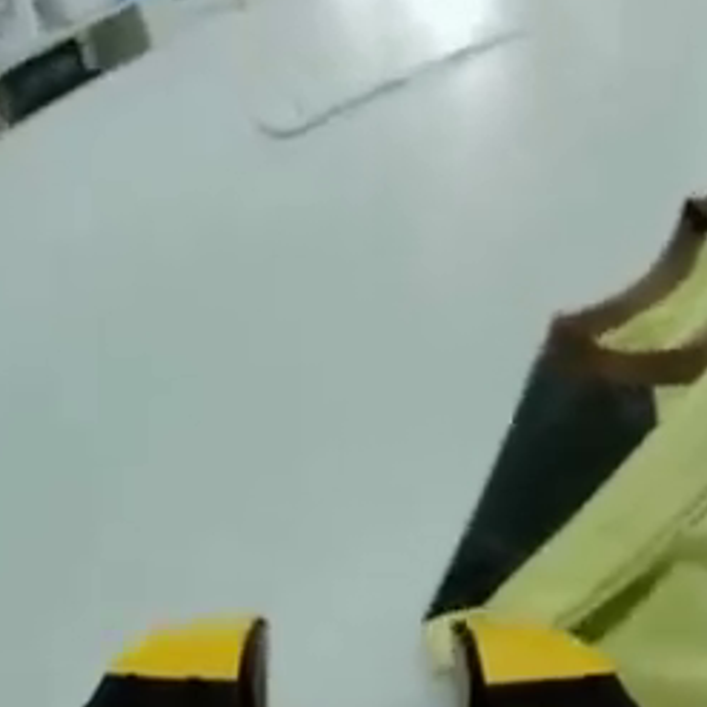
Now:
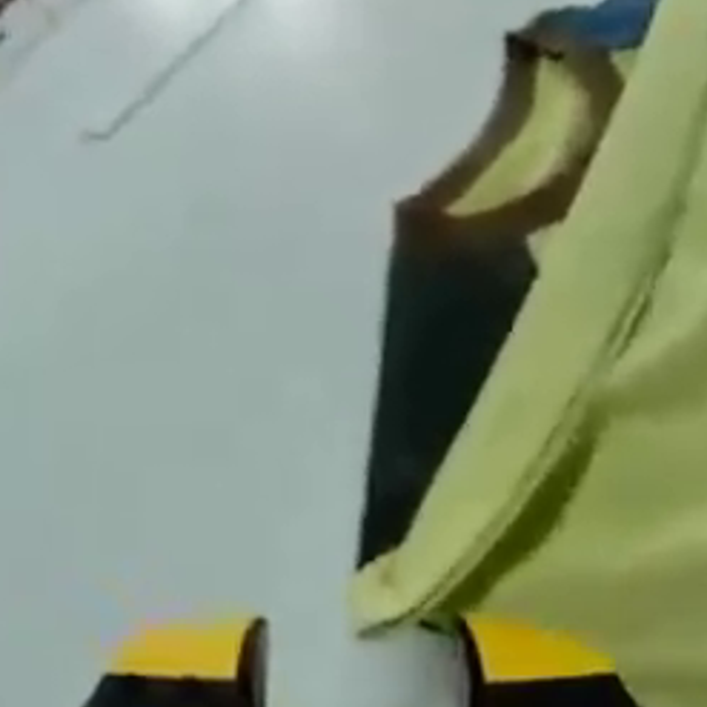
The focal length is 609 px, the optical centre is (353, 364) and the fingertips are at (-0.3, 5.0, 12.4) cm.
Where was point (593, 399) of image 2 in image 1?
[672, 542]
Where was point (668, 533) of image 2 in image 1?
[695, 667]
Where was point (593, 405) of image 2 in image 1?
[671, 546]
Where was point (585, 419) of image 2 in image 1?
[661, 556]
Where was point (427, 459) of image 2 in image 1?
[520, 545]
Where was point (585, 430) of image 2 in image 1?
[658, 565]
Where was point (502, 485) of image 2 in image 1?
[579, 586]
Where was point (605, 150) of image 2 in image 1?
out of view
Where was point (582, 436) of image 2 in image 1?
[654, 568]
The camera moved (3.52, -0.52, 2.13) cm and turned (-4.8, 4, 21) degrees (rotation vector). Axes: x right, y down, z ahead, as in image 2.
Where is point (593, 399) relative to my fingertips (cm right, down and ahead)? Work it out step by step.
Same point in image 1: (672, 542)
Lens distortion: too large to triangulate
Estimated depth ≈ 15.8 cm
Right of the camera ≈ 6.6 cm
Down from the camera ≈ 1.0 cm
From the fingertips = (right, down, depth) − fingertips = (6.6, 1.0, 15.8) − (-0.3, 5.0, 12.4) = (6.9, -4.0, 3.4) cm
If I closed now, would that point be between the fingertips? no
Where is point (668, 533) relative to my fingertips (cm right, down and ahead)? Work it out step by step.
Same point in image 1: (695, 667)
Lens distortion: too large to triangulate
Estimated depth ≈ 13.5 cm
Right of the camera ≈ 8.0 cm
Down from the camera ≈ 4.3 cm
From the fingertips = (right, down, depth) − fingertips = (8.0, 4.3, 13.5) − (-0.3, 5.0, 12.4) = (8.3, -0.7, 1.1) cm
If I closed now, would that point be between the fingertips? no
